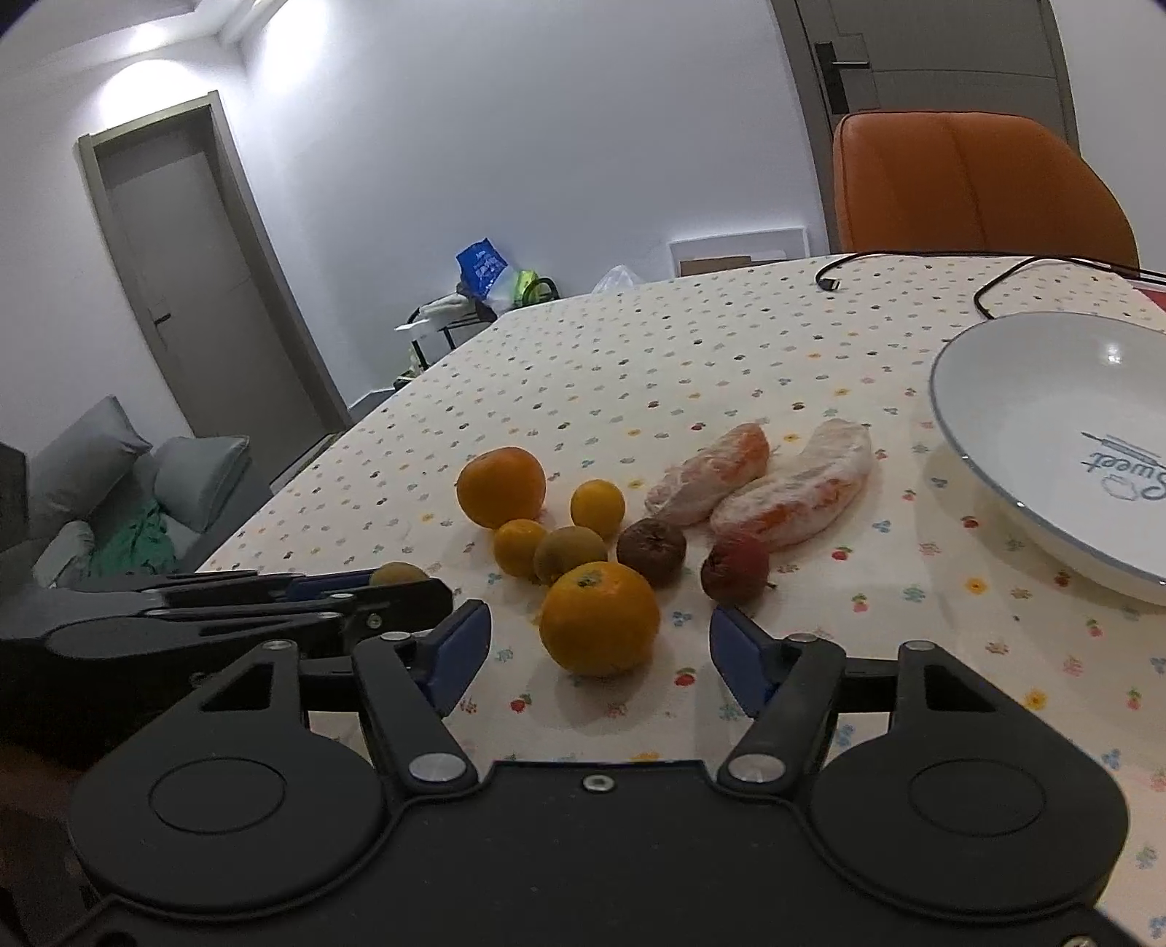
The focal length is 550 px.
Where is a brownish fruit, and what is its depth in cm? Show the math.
Pixel: (649, 547)
Edges: (626, 529), (681, 568)
Size in the image = sqrt((681 - 626)**2 + (568 - 529)**2) = 67 px
True size ~ 2.5 cm
Distance from the camera = focal length * true size / size in the image = 550 * 2.5 / 67 = 20.5 cm
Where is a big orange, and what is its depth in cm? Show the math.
Pixel: (601, 613)
Edges: (540, 619), (659, 619)
Size in the image = 659 - 540 = 119 px
True size ~ 3.7 cm
Distance from the camera = focal length * true size / size in the image = 550 * 3.7 / 119 = 17.1 cm
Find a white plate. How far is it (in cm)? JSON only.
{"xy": [1050, 406], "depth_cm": 19.9}
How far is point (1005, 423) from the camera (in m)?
0.20
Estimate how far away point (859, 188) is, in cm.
48.5
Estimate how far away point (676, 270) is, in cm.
172.0
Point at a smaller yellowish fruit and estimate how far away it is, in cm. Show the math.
Pixel: (516, 540)
Edges: (510, 574), (523, 519)
Size in the image = sqrt((523 - 510)**2 + (574 - 519)**2) = 57 px
True size ~ 2.4 cm
Distance from the camera = focal length * true size / size in the image = 550 * 2.4 / 57 = 23.2 cm
